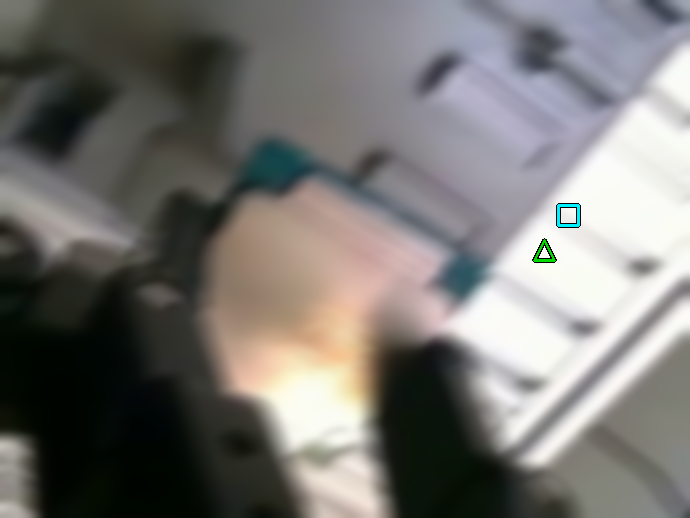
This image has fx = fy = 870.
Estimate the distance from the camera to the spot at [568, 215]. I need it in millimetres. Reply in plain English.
399 millimetres, roughly.
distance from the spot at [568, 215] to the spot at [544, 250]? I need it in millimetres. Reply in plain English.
Best guess: 19 millimetres.
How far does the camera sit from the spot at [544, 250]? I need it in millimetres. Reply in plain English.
406 millimetres, roughly.
